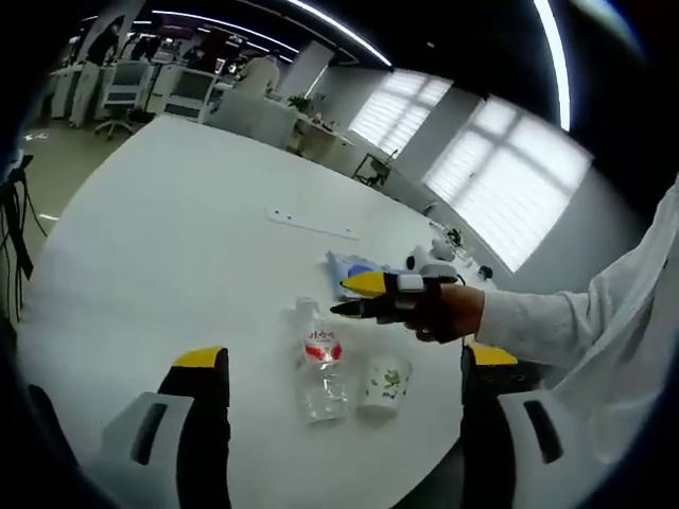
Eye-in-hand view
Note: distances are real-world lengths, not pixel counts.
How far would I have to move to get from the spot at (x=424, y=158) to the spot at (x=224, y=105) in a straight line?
Around 276.5 centimeters
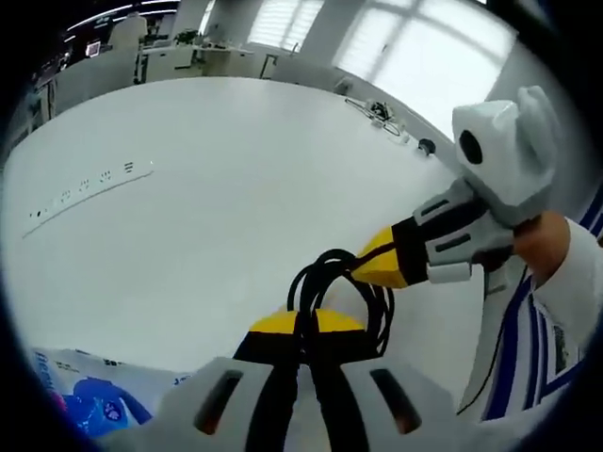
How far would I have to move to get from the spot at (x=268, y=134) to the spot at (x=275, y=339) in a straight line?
Around 39.5 centimeters
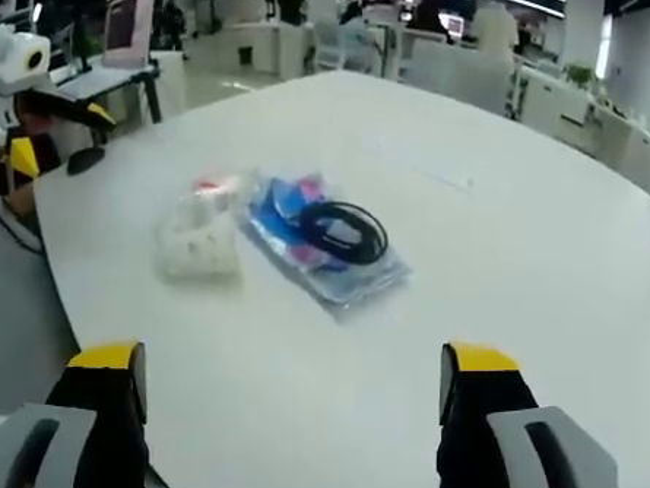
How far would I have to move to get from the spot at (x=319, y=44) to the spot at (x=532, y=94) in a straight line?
Around 222.8 centimeters
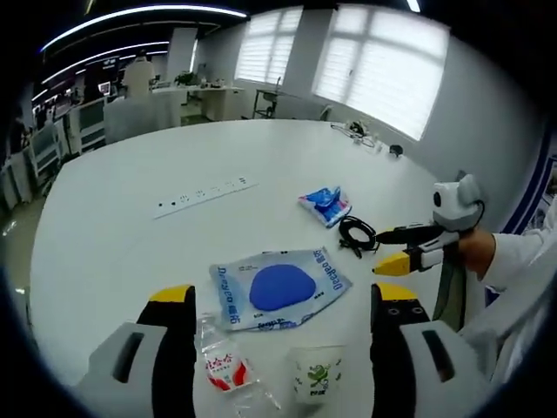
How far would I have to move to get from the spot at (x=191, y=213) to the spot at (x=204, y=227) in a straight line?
Around 5.2 centimeters
